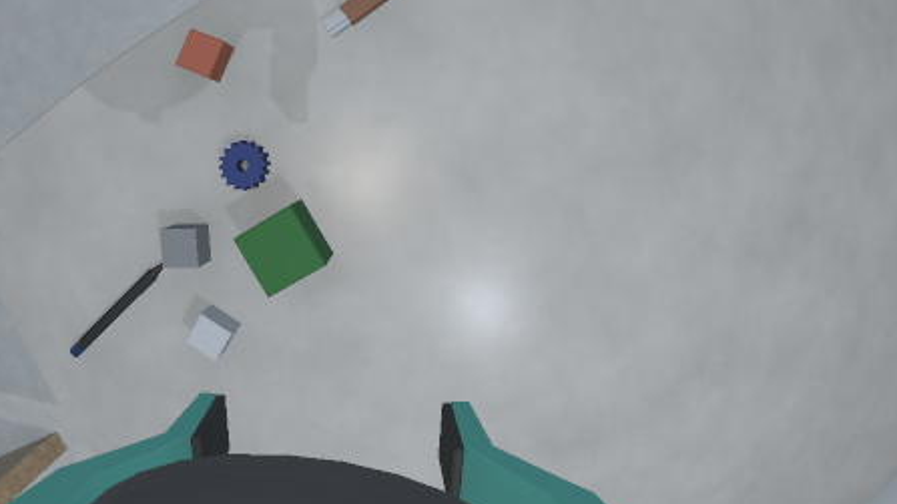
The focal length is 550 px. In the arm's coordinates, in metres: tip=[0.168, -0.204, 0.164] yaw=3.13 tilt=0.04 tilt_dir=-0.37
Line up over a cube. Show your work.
Cube: at (283, 247)
Where the gripper would land: (369, 267)
Gap right in the picture: about -0.048 m
Gap up in the picture: about 0.018 m
Picture right, in the arm's axes = (cos(yaw), sin(yaw)) = (cos(3.13), sin(3.13)) = (-1.000, 0.012)
Picture up, in the arm's axes = (-sin(yaw), cos(yaw)) = (-0.012, -1.000)
Move = gap right * picture right + gap up * picture up = -0.048 * (-1.000, 0.012) + 0.018 * (-0.012, -1.000) = (0.048, -0.019) m
Goal = tip + move = (0.168, -0.204) + (0.048, -0.019) = (0.216, -0.223) m
Distance to move = sqrt(0.048^2 + (-0.019)^2) = 0.052 m
Already lined up (within 0.02 m)? 0.052 >= 0.02, so no
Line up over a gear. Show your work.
Gear: at (235, 165)
Where the gripper would land: (369, 267)
Gap right in the picture: about -0.086 m
Gap up in the picture: about 0.065 m
Picture right, in the arm's axes = (cos(yaw), sin(yaw)) = (cos(3.13), sin(3.13)) = (-1.000, 0.012)
Picture up, in the arm's axes = (-sin(yaw), cos(yaw)) = (-0.012, -1.000)
Move = gap right * picture right + gap up * picture up = -0.086 * (-1.000, 0.012) + 0.065 * (-0.012, -1.000) = (0.085, -0.066) m
Goal = tip + move = (0.168, -0.204) + (0.085, -0.066) = (0.253, -0.270) m
Distance to move = sqrt(0.085^2 + (-0.066)^2) = 0.108 m
Already lined up (within 0.02 m)? 0.108 >= 0.02, so no
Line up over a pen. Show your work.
Pen: at (117, 310)
Where the gripper would land: (369, 267)
Gap right in the picture: about -0.181 m
Gap up in the picture: about -0.039 m
Picture right, in the arm's axes = (cos(yaw), sin(yaw)) = (cos(3.13), sin(3.13)) = (-1.000, 0.012)
Picture up, in the arm's axes = (-sin(yaw), cos(yaw)) = (-0.012, -1.000)
Move = gap right * picture right + gap up * picture up = -0.181 * (-1.000, 0.012) + (-0.039) * (-0.012, -1.000) = (0.181, 0.037) m
Goal = tip + move = (0.168, -0.204) + (0.181, 0.037) = (0.349, -0.167) m
Distance to move = sqrt(0.181^2 + 0.037^2) = 0.185 m
Already lined up (within 0.02 m)? 0.185 >= 0.02, so no
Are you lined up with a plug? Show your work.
Plug: at (362, 5)
Where the gripper would land: (369, 267)
Gap right in the picture: about -0.007 m
Gap up in the picture: about 0.169 m
Picture right, in the arm's axes = (cos(yaw), sin(yaw)) = (cos(3.13), sin(3.13)) = (-1.000, 0.012)
Picture up, in the arm's axes = (-sin(yaw), cos(yaw)) = (-0.012, -1.000)
Move = gap right * picture right + gap up * picture up = -0.007 * (-1.000, 0.012) + 0.169 * (-0.012, -1.000) = (0.005, -0.169) m
Goal = tip + move = (0.168, -0.204) + (0.005, -0.169) = (0.173, -0.373) m
Distance to move = sqrt(0.005^2 + (-0.169)^2) = 0.169 m
Lined up (within 0.02 m)? 0.169 >= 0.02, so no
